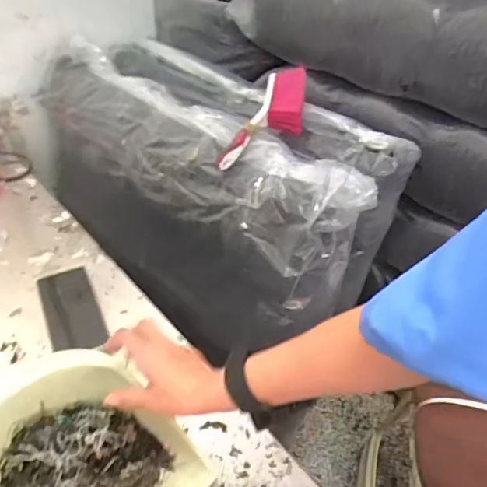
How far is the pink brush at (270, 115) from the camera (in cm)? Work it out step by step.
Edge pixels: (286, 67), (223, 171)
True size across the line of sight ≈ 21.6 cm
Apparent size = sqrt((286 - 223)^2 + (171 - 67)^2) = 122 px
Focal length ≈ 480 px
Distance = focal length * true size / apparent size = 480 * 21.6 / 122 = 85.0 cm
